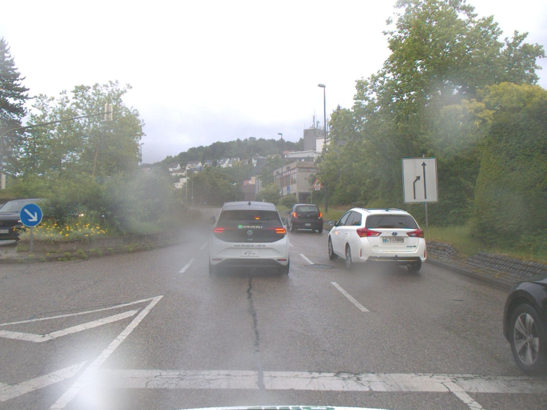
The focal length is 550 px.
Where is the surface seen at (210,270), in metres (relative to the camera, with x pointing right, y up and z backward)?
(-1.28, -1.28, -11.21)

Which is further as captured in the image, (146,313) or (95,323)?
(146,313)

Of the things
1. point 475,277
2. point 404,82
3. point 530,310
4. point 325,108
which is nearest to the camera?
point 530,310

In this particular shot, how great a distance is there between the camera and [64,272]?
39.1 feet

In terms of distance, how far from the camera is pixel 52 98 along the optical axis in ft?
239

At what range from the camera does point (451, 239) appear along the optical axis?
16685 mm

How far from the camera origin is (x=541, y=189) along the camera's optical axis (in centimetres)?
1293

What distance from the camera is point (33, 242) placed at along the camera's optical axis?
14.5 metres

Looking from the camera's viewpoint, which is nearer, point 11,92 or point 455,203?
point 455,203

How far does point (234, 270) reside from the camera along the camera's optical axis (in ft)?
36.9

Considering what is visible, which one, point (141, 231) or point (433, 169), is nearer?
point (141, 231)

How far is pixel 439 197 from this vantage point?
2019cm

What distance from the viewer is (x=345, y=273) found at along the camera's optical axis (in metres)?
12.5

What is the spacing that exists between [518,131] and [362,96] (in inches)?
912

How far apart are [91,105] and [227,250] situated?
60.2 m

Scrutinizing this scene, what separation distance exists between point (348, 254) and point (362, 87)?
28166mm

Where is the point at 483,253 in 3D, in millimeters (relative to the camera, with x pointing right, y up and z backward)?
(5093, -1117, -13476)

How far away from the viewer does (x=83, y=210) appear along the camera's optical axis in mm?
17028

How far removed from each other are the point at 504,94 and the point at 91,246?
23822 millimetres

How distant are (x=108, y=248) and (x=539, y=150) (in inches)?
464

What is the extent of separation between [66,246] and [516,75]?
104 ft

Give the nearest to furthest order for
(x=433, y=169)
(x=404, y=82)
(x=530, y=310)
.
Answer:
(x=530, y=310) < (x=433, y=169) < (x=404, y=82)

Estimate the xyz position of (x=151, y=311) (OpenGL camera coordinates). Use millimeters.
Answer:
(-1725, -1443, -7802)
